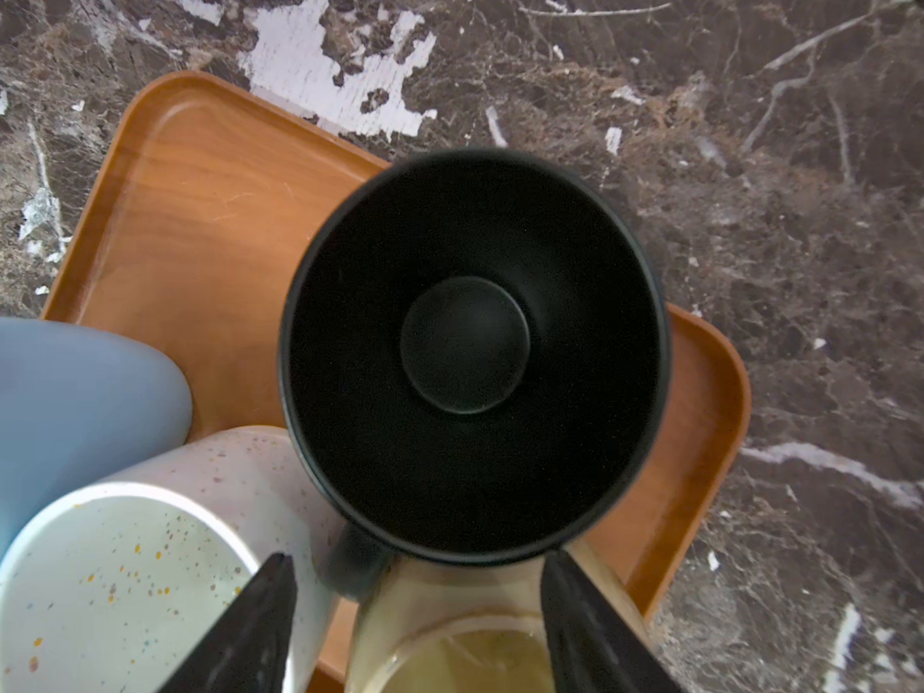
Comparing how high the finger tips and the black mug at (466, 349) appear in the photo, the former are lower.
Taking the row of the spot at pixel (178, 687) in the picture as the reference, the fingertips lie above it.
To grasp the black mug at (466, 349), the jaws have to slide right.
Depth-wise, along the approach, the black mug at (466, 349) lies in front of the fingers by 9.4 centimeters.
